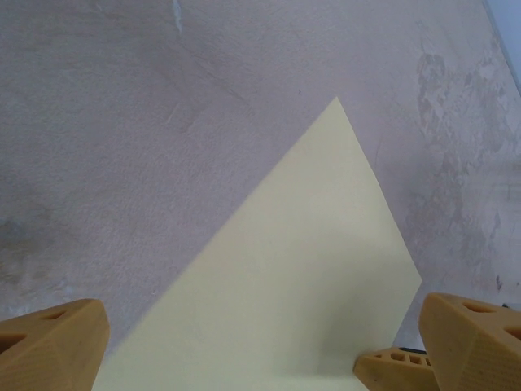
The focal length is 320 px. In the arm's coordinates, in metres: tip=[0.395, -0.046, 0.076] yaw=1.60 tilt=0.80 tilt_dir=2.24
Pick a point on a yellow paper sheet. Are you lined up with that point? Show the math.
Yellow paper sheet: at (304, 284)
Spot straight below the gripper: (173, 269)
Gap right in the picture: about 0.084 m
Gap up in the picture: about -0.022 m
Picture right, in the arm's axes = (cos(yaw), sin(yaw)) = (cos(1.60), sin(1.60)) = (-0.029, 1.000)
Picture up, in the arm's axes = (-sin(yaw), cos(yaw)) = (-1.000, -0.029)
Move = gap right * picture right + gap up * picture up = 0.084 * (-0.029, 1.000) + (-0.022) * (-1.000, -0.029) = (0.020, 0.085) m
Target = tip + move = (0.395, -0.046) + (0.020, 0.085) = (0.415, 0.039) m
Distance to move = sqrt(0.020^2 + 0.085^2) = 0.087 m
Lined up (within 0.02 m)? 0.087 >= 0.02, so no
